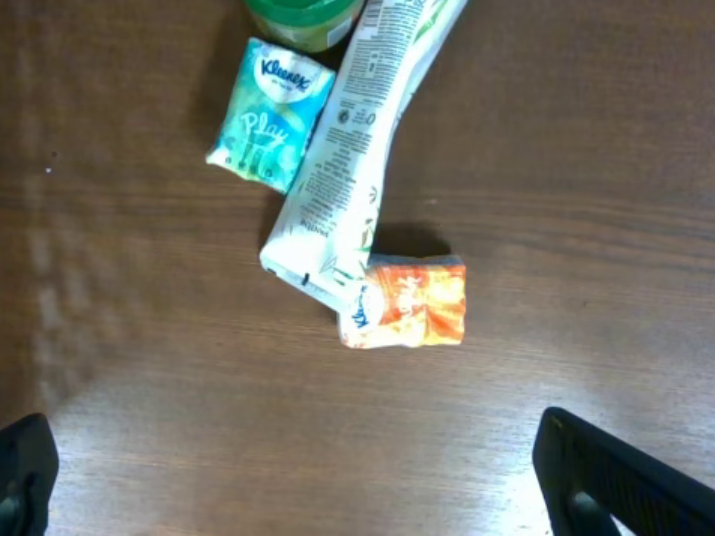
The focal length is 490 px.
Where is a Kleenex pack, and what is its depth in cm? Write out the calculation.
Position in the image: (272, 131)
Opposite edges: (242, 178), (295, 52)
Span in pixels = √((295 − 242)² + (178 − 52)²) = 137 px
Real span ≈ 7.5 cm
Distance = focal length × real span ÷ span in pixels = 490 × 7.5 ÷ 137 = 26.8 cm
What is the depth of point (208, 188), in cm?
31.2
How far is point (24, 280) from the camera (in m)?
0.332
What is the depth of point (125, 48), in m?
0.299
